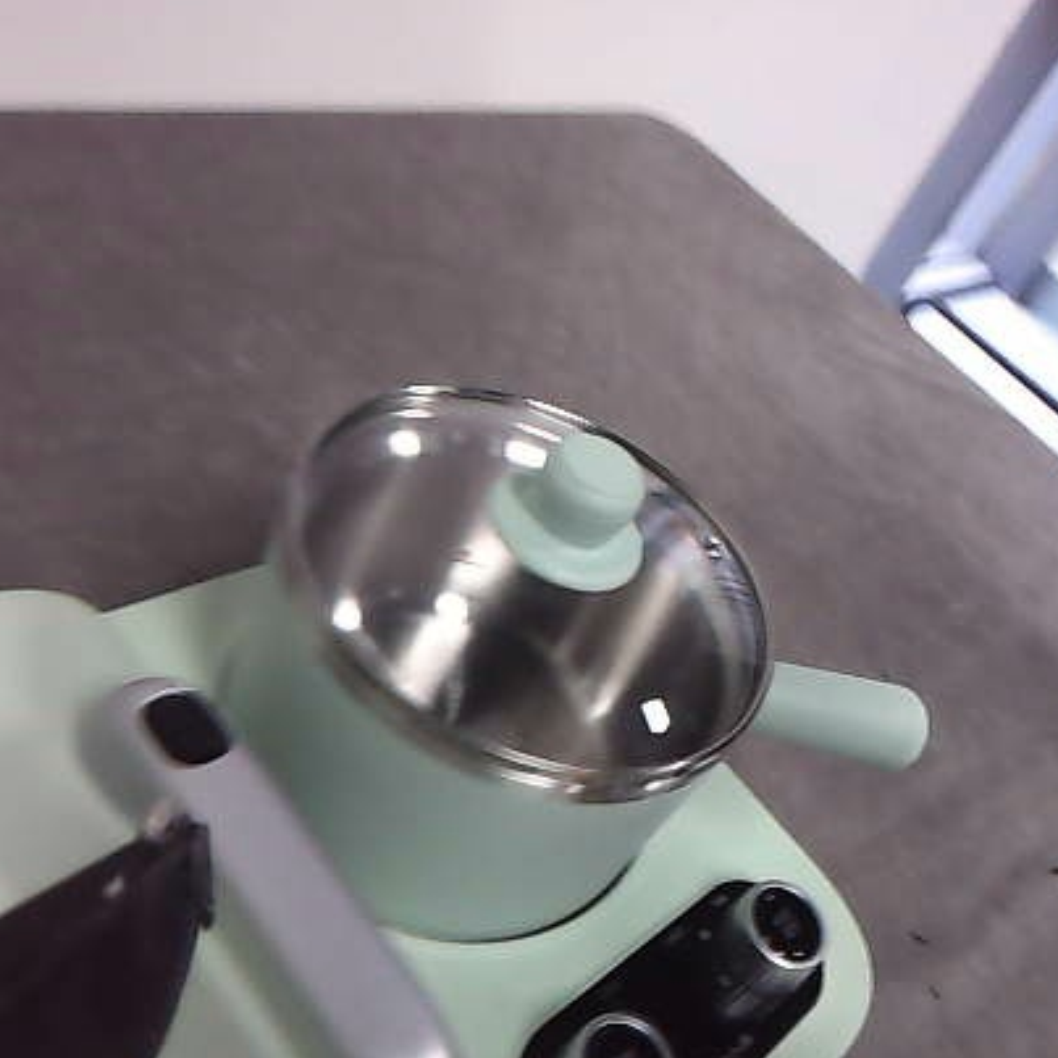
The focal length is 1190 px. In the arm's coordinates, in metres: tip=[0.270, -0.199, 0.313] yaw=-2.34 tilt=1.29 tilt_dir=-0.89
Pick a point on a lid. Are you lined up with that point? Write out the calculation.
Lid: pixel (502, 573)
Spot straight below the gripper: below the picture
Offset right in the picture ≈ 0.002 m
Offset up in the picture ≈ 0.192 m
Picture right, in the arm's axes = (cos(yaw), sin(yaw)) = (cos(-2.34), sin(-2.34)) = (-0.696, -0.718)
Picture up, in the arm's axes = (-sin(yaw), cos(yaw)) = (0.718, -0.696)
Move = offset right * picture right + offset up * picture up = 0.002 * (-0.696, -0.718) + 0.192 * (0.718, -0.696) = (0.136, -0.135) m
Target = tip + move = (0.270, -0.199) + (0.136, -0.135) = (0.406, -0.334) m
Distance to move = sqrt(0.136^2 + (-0.135)^2) = 0.192 m
Lined up (within 0.02 m)? 0.192 >= 0.02, so no
